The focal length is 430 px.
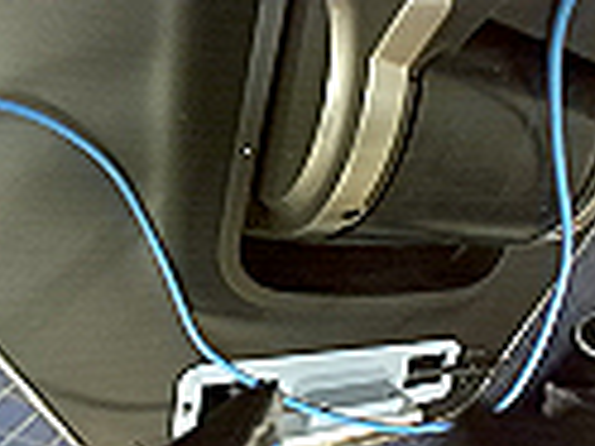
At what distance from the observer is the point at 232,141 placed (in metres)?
0.200

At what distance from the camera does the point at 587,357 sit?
113.9cm

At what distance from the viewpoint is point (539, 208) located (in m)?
0.203

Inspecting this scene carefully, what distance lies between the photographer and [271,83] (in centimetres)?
19.6

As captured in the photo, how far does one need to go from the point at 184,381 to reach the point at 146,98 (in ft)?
0.508

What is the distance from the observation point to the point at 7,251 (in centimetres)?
19.7

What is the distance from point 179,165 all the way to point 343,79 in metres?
0.096

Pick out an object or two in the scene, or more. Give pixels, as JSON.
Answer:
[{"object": "blue cable", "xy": [151, 242]}]

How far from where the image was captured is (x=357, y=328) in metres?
0.291

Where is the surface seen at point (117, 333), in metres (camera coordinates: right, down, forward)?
(-0.093, 0.057, 0.228)

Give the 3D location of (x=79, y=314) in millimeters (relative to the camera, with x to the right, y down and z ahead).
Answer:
(-106, 45, 217)

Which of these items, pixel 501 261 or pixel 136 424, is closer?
pixel 136 424

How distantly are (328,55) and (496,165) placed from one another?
8.4cm

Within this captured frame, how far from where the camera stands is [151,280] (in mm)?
227

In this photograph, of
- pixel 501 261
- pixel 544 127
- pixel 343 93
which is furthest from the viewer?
pixel 501 261

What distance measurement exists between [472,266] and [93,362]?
0.249 meters

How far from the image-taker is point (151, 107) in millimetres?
204

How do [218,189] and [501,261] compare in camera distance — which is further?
[501,261]
